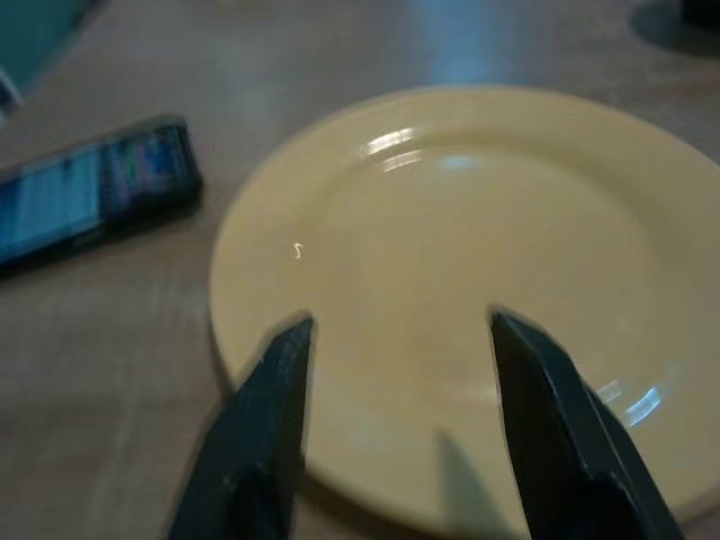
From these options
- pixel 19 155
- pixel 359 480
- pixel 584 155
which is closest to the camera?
pixel 359 480

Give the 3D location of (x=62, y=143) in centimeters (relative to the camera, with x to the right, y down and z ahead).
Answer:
(-18.9, -7.9, 28.6)

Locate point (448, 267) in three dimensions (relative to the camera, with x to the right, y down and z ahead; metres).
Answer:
(0.035, -0.001, 0.188)

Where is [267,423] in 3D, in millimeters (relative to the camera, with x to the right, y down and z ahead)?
(-15, 24, 71)

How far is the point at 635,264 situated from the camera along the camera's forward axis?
0.575 ft

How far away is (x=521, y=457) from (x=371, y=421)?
2.53 inches

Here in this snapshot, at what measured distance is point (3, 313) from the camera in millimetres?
196

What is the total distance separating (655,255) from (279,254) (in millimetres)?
148

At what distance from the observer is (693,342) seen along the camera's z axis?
14.8 centimetres

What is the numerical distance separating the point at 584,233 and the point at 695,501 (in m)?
0.106

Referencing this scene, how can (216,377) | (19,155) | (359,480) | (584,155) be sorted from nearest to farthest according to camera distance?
(359,480) < (216,377) < (584,155) < (19,155)

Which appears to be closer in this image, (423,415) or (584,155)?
(423,415)

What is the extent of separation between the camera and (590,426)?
0.226 feet

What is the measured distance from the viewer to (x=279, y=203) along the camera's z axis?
21.1 centimetres

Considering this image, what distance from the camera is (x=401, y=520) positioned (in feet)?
0.400

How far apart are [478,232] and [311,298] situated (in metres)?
0.079

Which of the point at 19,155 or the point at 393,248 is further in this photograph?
the point at 19,155

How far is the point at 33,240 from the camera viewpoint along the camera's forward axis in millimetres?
211

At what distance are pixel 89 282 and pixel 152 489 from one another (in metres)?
0.105

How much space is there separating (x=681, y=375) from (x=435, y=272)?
8.8 centimetres

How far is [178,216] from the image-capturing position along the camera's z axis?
0.751 ft

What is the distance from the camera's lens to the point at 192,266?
0.203m

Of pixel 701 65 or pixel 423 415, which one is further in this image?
pixel 701 65
